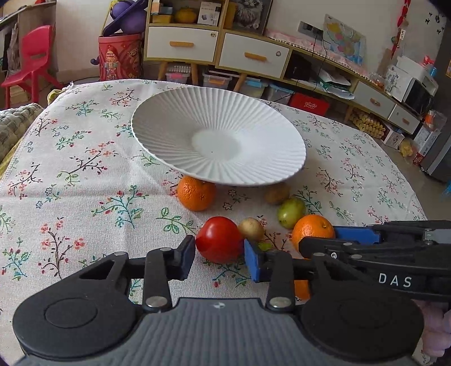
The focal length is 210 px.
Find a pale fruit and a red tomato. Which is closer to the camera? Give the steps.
Pale fruit: at (251, 229), depth ~ 17.2 cm
Red tomato: at (220, 241), depth ~ 15.1 cm
Comparison: 15.1 < 17.2
Answer: red tomato
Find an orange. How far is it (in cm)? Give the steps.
Location: (196, 194)
Edges: (177, 189), (213, 200)
Apparent size = sqrt((213 - 177)**2 + (200 - 189)**2) = 38 px
Real size ~ 3.4 cm
Distance = focal length * real size / apparent size = 210 * 3.4 / 38 = 18.8 cm
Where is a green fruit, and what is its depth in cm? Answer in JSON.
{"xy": [292, 210], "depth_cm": 19.5}
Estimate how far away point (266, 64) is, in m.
0.980
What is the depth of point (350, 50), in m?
1.027
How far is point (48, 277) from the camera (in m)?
0.119
